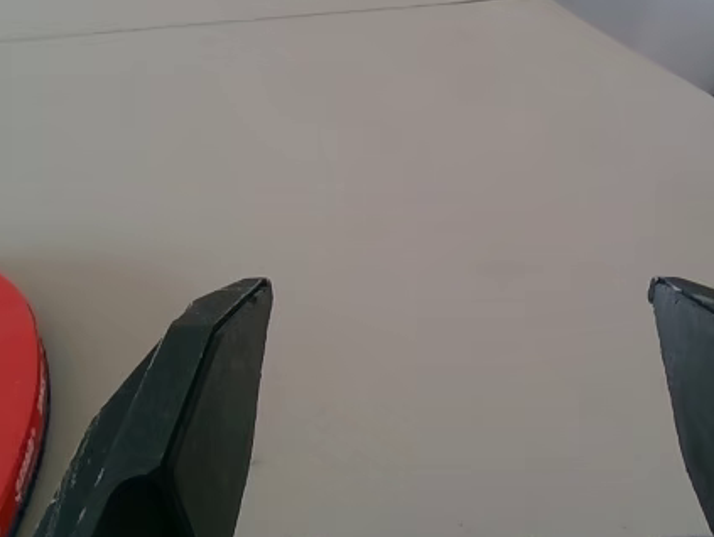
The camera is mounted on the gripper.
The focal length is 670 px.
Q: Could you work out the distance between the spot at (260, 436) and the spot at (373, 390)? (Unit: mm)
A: 34 millimetres
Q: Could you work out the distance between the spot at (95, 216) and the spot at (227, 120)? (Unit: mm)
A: 91 millimetres
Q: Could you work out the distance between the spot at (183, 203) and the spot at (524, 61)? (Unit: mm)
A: 235 millimetres
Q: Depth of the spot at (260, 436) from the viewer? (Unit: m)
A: 0.179 metres
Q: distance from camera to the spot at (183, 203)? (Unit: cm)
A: 26.6 centimetres
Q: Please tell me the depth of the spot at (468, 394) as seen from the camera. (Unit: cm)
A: 19.0 centimetres
